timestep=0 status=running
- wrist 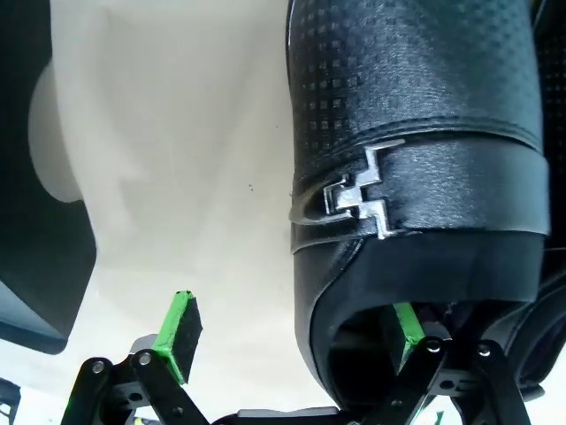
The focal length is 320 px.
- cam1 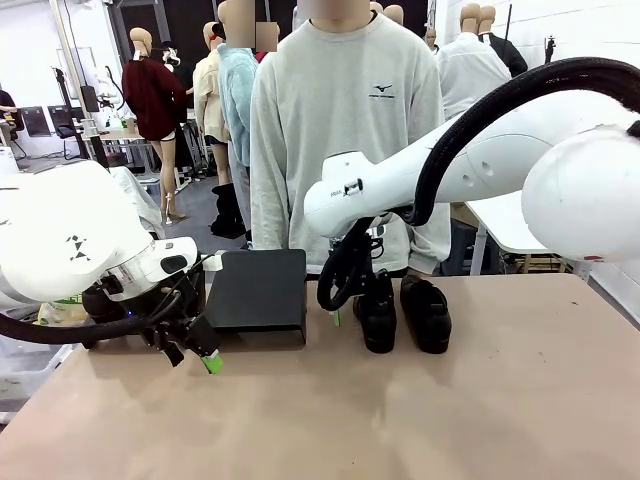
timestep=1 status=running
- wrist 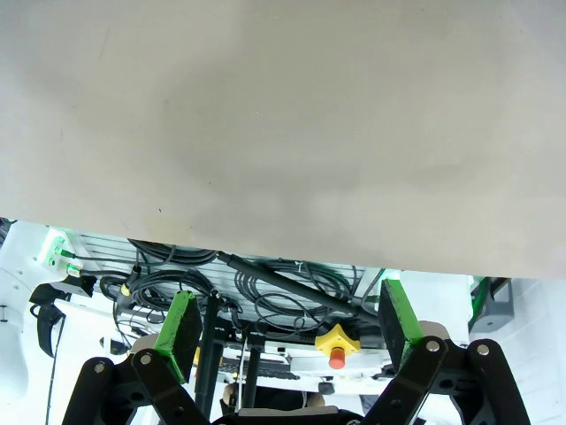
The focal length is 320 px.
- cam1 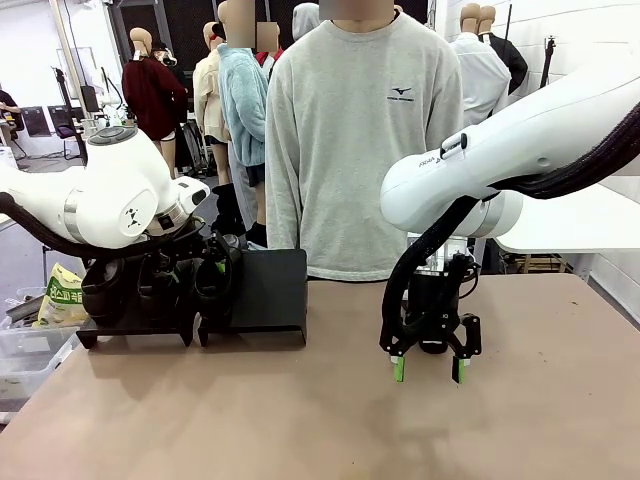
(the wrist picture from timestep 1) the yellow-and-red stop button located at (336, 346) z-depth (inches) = 27.2
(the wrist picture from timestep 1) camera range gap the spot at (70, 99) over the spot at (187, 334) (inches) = 2.3
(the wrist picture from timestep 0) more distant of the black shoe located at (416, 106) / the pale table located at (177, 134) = pale table
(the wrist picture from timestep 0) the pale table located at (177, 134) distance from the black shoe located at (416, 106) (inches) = 4.2
